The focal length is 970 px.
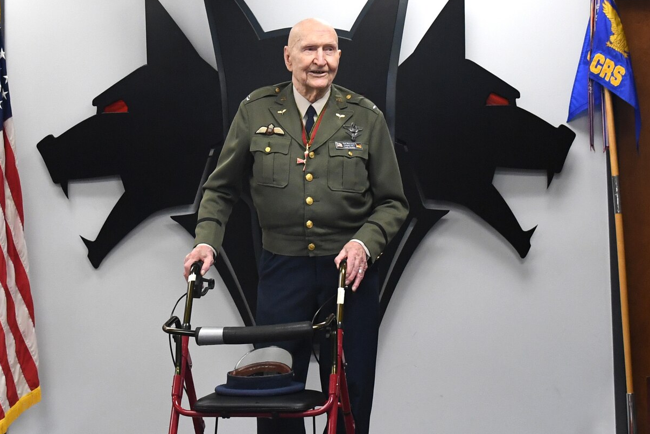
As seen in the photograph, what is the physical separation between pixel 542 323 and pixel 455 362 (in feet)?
1.36

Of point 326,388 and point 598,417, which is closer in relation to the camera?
point 326,388

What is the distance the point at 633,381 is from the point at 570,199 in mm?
840

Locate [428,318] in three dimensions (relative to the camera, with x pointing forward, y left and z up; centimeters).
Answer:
(418, -45, -44)

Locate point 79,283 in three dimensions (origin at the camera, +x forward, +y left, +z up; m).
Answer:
(4.15, 1.04, -0.28)

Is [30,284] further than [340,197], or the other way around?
[30,284]

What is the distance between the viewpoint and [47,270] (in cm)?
416

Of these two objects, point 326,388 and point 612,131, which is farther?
point 612,131

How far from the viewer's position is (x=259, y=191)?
278 centimetres

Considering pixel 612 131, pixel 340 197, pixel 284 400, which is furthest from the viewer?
pixel 612 131

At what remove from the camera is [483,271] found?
4.19 m

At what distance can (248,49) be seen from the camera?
4181 mm

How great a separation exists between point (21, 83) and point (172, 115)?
2.15ft

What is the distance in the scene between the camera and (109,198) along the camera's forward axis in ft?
13.7

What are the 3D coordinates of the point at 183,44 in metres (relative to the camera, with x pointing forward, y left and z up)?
(4.19, 0.60, 0.73)

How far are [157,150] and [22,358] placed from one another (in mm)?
1022

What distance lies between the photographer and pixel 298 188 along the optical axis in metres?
2.73

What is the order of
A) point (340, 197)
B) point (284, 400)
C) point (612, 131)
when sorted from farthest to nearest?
point (612, 131) → point (340, 197) → point (284, 400)

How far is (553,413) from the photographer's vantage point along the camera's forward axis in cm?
417

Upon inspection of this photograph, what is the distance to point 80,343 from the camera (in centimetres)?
415

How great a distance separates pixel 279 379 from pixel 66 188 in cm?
212

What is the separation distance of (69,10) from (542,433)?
8.93 ft

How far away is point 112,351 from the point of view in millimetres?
4144
